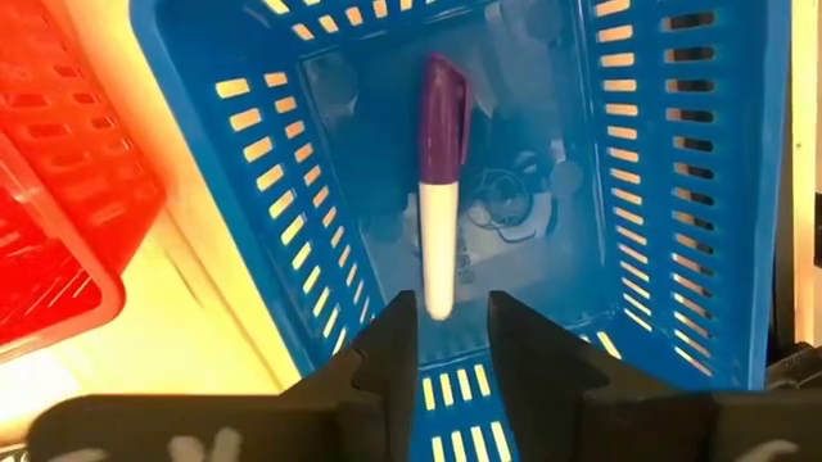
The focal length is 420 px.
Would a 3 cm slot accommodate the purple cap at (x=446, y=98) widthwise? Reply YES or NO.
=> YES
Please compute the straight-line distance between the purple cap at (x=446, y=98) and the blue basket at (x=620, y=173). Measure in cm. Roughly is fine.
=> 6 cm
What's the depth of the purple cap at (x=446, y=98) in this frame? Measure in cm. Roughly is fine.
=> 12 cm
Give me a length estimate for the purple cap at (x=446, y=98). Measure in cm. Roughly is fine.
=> 4 cm
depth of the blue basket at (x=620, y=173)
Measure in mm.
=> 132 mm
